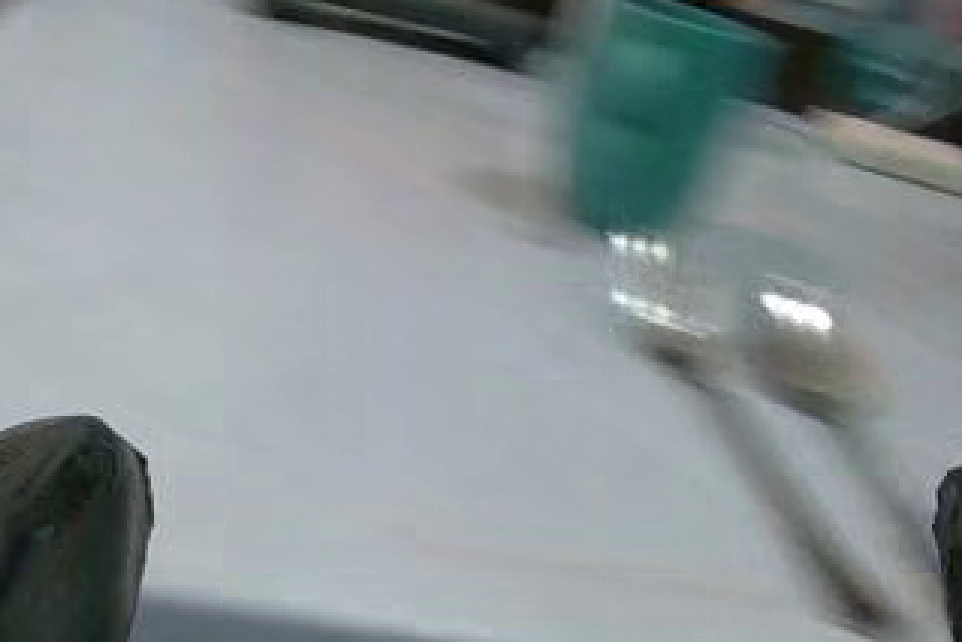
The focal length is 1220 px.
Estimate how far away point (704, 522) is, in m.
0.32
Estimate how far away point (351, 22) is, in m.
0.81
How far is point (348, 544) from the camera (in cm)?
27.0
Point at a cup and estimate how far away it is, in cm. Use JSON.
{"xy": [667, 64], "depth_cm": 47.4}
